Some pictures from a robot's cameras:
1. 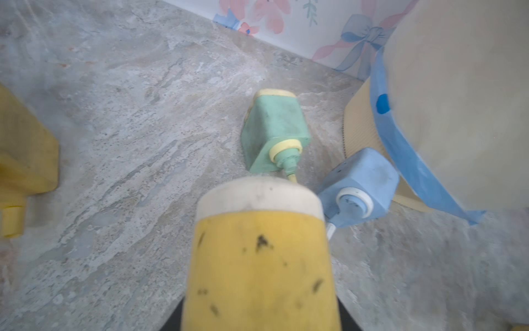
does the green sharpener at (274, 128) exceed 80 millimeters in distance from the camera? Yes
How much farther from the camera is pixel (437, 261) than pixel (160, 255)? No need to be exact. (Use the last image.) 110 millimeters
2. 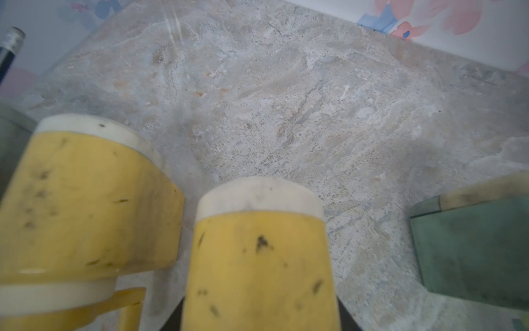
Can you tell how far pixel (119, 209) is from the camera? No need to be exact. 77 millimeters
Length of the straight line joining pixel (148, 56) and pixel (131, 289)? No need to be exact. 220 millimeters
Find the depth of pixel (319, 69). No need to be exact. 222 millimeters
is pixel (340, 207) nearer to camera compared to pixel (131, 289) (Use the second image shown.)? No
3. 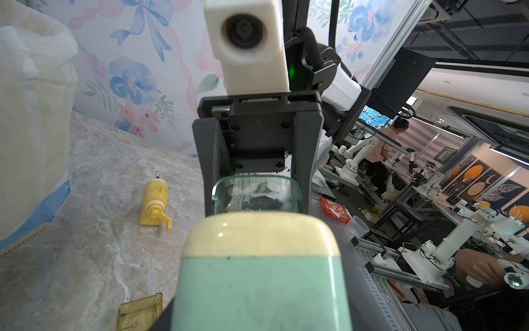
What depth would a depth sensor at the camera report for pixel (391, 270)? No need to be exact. 682 millimeters
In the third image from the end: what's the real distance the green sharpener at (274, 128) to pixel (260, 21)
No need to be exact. 322 millimeters
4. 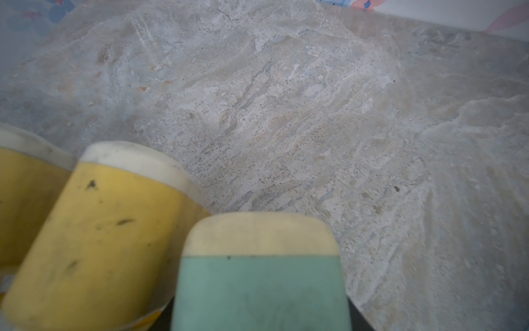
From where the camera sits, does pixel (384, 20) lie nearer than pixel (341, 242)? No
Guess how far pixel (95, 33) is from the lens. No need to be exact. 224 millimeters
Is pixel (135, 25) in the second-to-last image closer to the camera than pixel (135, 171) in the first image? No
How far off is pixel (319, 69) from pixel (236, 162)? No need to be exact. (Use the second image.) 152 millimeters
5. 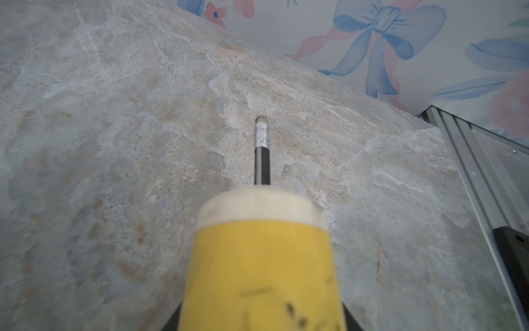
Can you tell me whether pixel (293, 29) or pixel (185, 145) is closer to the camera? Pixel (185, 145)
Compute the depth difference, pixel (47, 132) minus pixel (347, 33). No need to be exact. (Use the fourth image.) -56 millimeters
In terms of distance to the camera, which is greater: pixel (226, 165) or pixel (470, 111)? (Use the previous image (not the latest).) Pixel (470, 111)
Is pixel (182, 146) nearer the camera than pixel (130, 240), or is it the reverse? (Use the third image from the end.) Pixel (130, 240)
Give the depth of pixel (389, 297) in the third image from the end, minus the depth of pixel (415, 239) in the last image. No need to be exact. 433 millimeters
